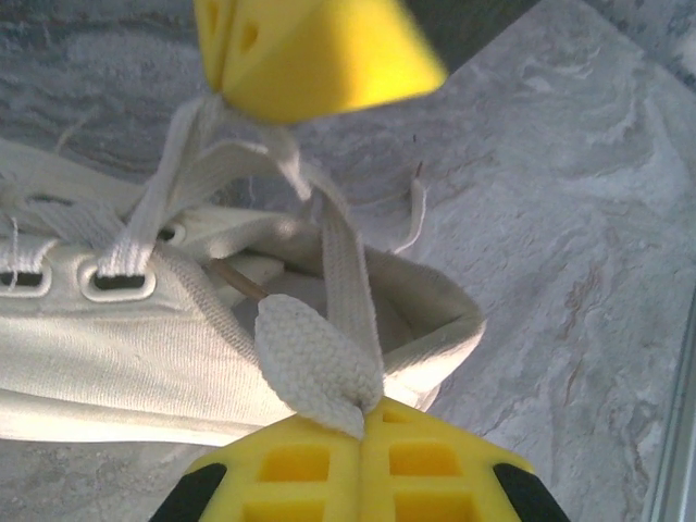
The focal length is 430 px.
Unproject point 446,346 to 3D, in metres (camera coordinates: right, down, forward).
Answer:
(0.029, 0.026, 0.131)

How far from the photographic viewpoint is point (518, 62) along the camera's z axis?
15.69 inches

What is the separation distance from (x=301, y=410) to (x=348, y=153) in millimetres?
224

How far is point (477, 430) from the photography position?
21.8cm

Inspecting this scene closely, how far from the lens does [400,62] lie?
7.1 cm

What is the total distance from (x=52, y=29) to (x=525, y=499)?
0.31 meters

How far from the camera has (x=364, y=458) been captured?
0.07 m

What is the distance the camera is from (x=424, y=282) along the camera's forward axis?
145mm

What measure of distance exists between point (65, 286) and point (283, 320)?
0.08 meters

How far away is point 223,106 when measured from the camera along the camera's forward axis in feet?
0.28

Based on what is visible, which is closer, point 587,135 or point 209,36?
point 209,36

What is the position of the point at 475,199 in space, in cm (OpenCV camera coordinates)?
(8.4, -4.3, 29.4)

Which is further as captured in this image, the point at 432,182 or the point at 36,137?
the point at 432,182

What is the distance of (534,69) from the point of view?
0.40 meters

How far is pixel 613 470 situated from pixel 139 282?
26.0 centimetres

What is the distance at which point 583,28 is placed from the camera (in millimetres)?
483

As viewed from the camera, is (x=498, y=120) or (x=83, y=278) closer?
(x=83, y=278)
